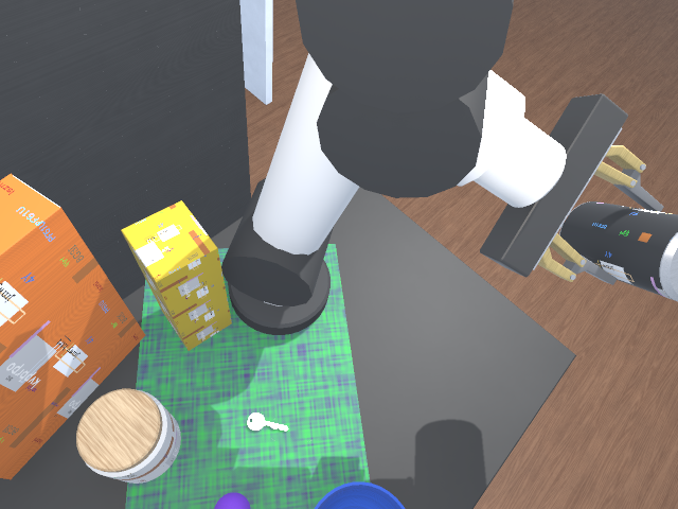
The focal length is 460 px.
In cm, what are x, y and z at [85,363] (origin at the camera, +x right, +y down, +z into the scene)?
(-28.1, 12.0, 50.6)

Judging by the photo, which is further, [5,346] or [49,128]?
[49,128]

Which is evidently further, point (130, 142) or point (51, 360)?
point (130, 142)

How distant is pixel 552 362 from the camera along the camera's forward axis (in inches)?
25.87

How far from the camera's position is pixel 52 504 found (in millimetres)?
495

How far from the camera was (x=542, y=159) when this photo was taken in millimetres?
333

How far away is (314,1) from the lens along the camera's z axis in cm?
22.9

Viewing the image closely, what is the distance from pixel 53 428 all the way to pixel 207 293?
0.24 meters

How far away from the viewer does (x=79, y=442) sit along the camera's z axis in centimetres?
43.0

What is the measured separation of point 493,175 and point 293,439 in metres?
0.40

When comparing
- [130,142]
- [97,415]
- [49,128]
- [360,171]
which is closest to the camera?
[360,171]

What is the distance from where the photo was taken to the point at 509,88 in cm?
31.6

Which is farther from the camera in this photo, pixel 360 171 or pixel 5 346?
pixel 5 346

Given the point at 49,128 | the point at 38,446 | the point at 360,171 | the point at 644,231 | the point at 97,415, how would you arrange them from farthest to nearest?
the point at 49,128, the point at 38,446, the point at 97,415, the point at 644,231, the point at 360,171

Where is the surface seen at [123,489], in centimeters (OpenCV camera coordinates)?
(-24.1, 26.3, 51.0)

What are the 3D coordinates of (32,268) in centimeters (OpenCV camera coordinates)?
(-24.4, 1.1, 36.3)

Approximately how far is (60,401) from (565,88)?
2392 millimetres

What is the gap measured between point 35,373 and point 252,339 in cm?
24.9

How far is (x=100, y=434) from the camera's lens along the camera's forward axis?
1.428 ft

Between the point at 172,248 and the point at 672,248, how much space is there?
1.387ft

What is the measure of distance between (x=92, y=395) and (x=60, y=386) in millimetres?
73

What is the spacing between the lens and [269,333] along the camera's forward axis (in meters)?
0.61

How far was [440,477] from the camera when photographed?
559mm
